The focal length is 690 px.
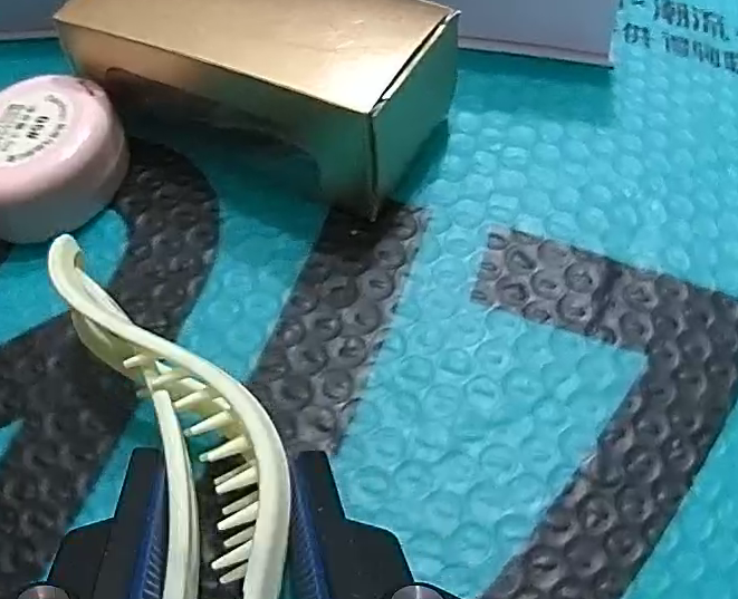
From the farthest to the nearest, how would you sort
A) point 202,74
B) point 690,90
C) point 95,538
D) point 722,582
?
point 690,90 → point 202,74 → point 722,582 → point 95,538

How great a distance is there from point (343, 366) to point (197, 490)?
0.144 feet

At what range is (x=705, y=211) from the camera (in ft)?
0.55

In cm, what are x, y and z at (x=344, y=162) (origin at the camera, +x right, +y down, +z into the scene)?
(-0.5, -3.1, 15.3)

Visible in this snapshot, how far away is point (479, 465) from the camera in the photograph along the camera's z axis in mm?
136

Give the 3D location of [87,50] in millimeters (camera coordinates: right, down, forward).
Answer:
(-74, -68, 167)

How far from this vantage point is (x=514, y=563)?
12.5 cm

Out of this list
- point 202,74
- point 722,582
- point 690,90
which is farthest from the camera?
point 690,90

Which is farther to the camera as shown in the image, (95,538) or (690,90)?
(690,90)

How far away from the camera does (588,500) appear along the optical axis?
13.1cm

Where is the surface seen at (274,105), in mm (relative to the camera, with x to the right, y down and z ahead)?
(-20, -43, 148)

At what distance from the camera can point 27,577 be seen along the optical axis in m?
0.12

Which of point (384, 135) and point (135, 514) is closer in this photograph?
point (135, 514)

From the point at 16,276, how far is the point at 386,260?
3.79 inches

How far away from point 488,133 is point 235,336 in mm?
88

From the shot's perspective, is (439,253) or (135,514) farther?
(439,253)

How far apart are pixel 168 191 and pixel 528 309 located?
0.319 ft

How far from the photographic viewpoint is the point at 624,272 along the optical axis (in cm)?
15.9

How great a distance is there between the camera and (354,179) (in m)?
0.16

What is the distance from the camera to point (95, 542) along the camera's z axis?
0.276 feet

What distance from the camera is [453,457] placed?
137 millimetres

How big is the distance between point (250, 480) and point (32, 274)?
9.2cm

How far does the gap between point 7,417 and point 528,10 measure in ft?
0.59
